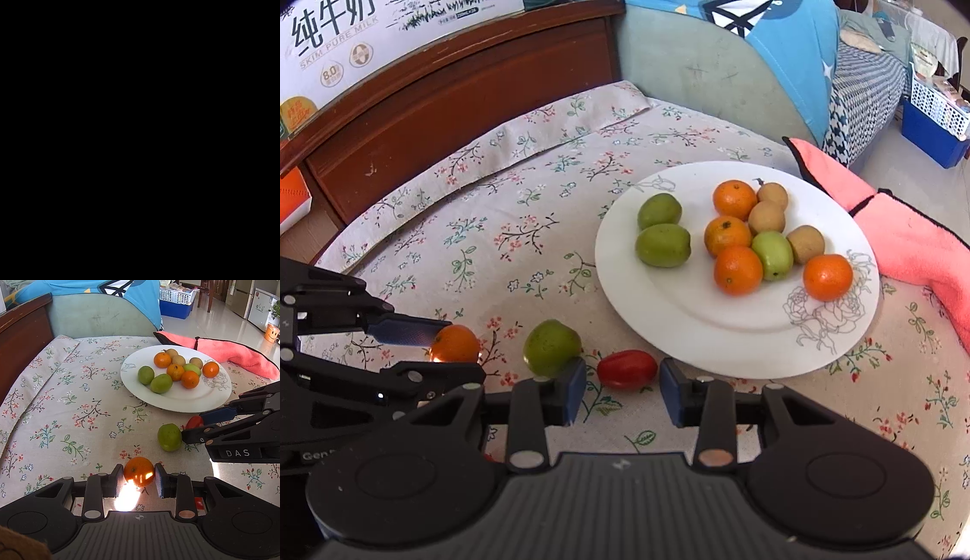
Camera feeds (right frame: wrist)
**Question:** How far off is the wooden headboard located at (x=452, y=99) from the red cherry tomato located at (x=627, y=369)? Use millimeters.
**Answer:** Close to 348 millimeters.

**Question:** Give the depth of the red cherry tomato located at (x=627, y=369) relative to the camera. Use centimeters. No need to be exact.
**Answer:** Somewhere near 16 centimeters.

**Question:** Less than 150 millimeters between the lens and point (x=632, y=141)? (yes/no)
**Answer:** No

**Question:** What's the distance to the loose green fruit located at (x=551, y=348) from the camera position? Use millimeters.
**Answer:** The loose green fruit located at (x=551, y=348) sits about 160 millimeters away.

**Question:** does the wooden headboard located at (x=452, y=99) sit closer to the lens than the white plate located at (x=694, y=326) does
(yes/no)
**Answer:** No

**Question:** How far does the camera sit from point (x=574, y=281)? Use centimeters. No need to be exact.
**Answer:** The camera is 22 centimeters from point (x=574, y=281).

